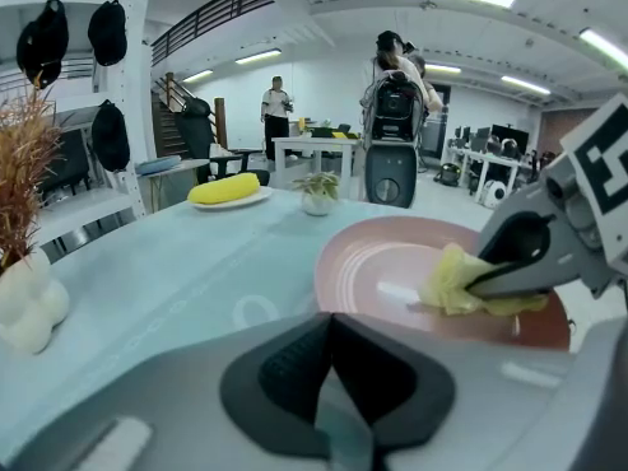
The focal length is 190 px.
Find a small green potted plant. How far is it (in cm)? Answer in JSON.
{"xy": [320, 189], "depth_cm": 30.9}
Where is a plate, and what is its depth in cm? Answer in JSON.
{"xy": [371, 267], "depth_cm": 21.2}
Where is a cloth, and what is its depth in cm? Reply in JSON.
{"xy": [459, 270], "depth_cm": 14.6}
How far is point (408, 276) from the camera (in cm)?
20.2
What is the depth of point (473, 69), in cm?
314.3
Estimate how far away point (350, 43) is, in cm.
307.6
